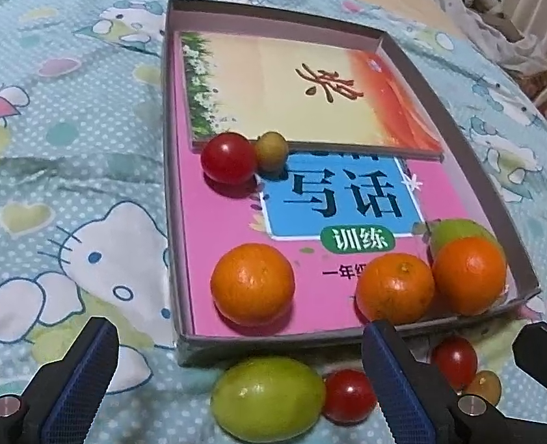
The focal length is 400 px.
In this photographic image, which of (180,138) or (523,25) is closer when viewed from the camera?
(180,138)

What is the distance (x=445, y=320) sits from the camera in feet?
0.601

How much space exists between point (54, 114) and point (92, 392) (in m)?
0.201

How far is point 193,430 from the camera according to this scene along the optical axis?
0.496 feet

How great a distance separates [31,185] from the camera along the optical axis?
0.643 ft

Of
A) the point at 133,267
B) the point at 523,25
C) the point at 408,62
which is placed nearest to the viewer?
the point at 133,267

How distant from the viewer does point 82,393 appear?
8.2cm

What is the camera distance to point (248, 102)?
27.2cm

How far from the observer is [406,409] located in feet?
0.266

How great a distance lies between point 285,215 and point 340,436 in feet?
0.415

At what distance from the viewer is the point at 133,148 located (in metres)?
0.226

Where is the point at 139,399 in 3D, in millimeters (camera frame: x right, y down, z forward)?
(-53, 72, 144)

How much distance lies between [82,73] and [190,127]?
3.90 inches

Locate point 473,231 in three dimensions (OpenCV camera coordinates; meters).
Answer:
(0.120, 0.006, 0.220)

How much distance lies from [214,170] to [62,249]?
0.093 meters

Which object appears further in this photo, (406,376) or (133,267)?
(133,267)

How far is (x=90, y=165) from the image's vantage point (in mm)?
206

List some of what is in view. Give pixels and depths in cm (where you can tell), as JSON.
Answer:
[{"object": "tray", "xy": [181, 229]}, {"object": "glossy green fruit", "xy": [268, 400], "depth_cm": 15.0}]
